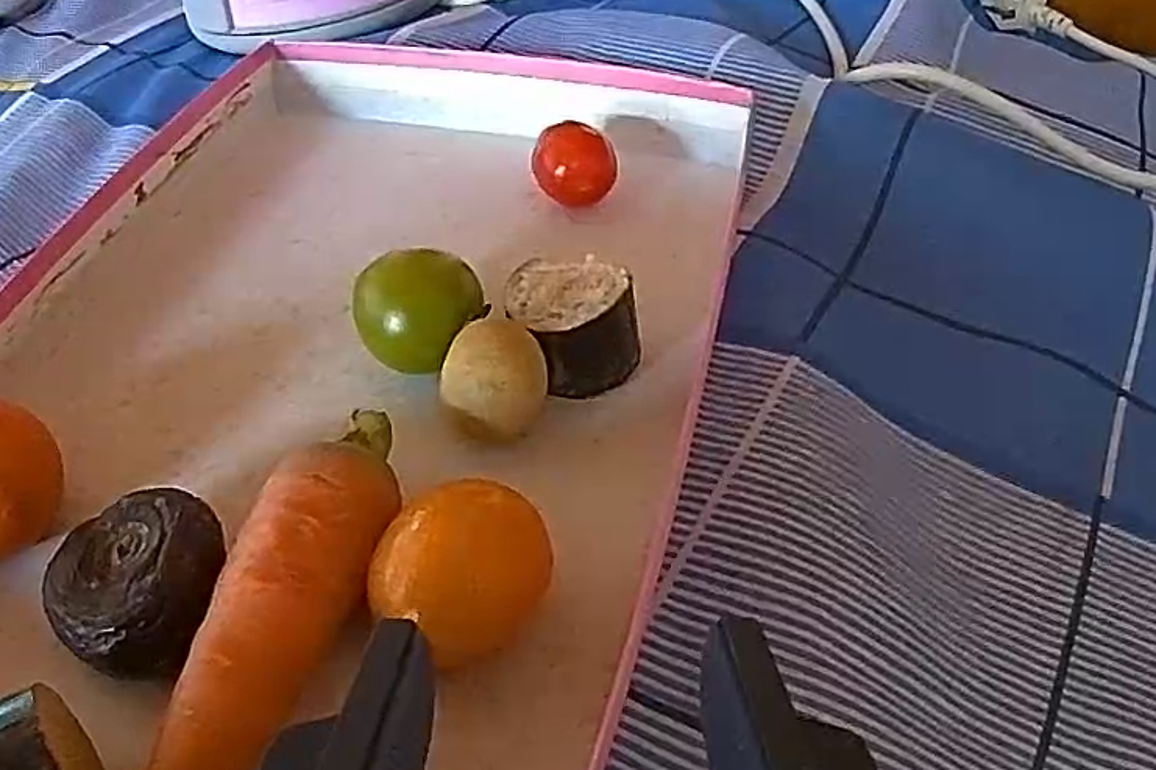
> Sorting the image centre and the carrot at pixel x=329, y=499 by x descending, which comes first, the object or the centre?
The centre
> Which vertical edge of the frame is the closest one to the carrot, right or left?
Left
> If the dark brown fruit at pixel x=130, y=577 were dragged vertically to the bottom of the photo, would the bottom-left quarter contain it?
Yes
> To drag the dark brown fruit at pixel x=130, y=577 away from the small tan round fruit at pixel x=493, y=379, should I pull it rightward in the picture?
No
